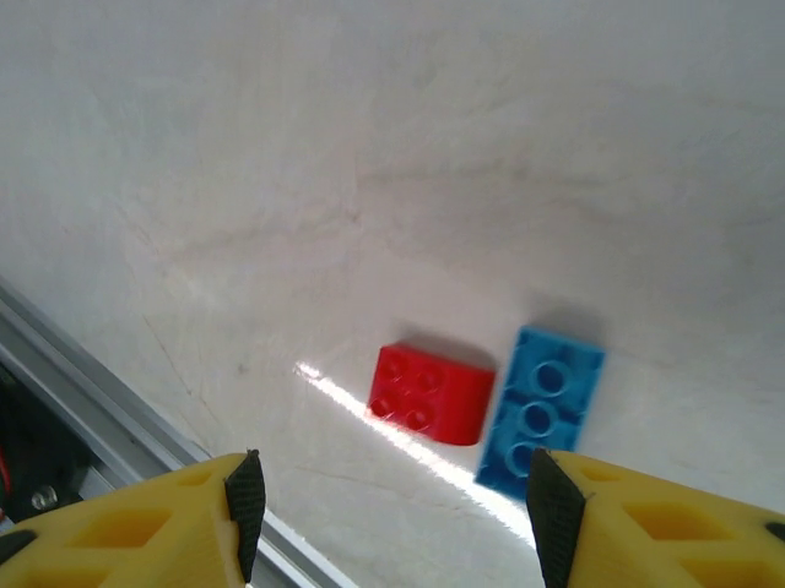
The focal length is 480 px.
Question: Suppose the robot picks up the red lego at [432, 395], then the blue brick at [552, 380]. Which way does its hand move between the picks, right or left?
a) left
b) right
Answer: b)

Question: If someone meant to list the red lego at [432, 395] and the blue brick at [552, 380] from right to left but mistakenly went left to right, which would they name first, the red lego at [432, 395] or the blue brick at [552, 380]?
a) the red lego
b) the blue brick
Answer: a)

